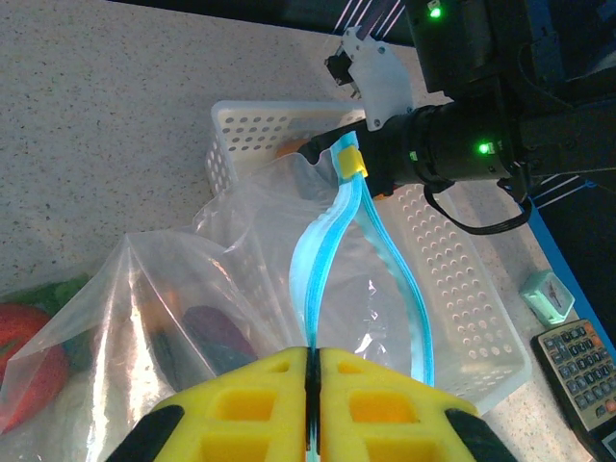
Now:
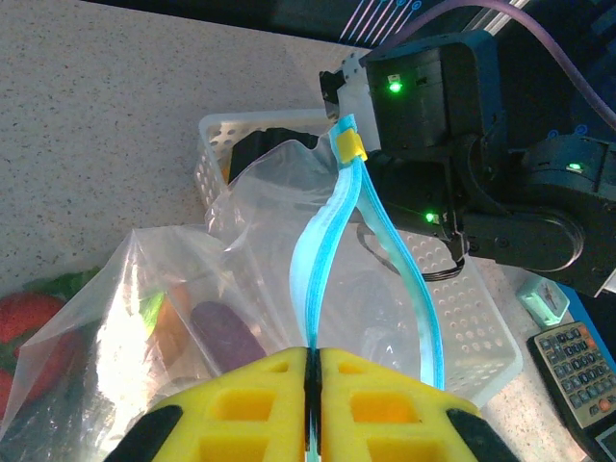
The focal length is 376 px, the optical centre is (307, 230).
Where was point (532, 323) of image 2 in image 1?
[536, 322]
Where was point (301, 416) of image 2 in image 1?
on the gripper
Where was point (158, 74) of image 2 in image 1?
[143, 70]
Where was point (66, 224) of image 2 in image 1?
[45, 231]
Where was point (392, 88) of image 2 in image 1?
moved
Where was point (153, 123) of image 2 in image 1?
[138, 122]
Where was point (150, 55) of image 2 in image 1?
[134, 50]
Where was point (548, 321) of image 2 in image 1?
[552, 320]
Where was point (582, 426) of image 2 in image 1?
[588, 429]
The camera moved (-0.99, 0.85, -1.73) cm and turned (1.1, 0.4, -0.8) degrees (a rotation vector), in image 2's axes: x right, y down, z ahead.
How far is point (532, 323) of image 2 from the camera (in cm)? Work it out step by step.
Same point in image 1: (536, 322)
Lens distortion: small
With the camera's turn undone = (536, 322) rotated by (-1.1, -0.4, 0.8) degrees = (532, 332)
Parallax in y = 332 - 323 = 9 px, too small to triangulate
Depth by eye ≈ 55.6 cm
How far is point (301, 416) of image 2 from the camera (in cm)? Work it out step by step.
Same point in image 1: it moves with the camera, so can't triangulate
Depth by eye ≈ 6.4 cm
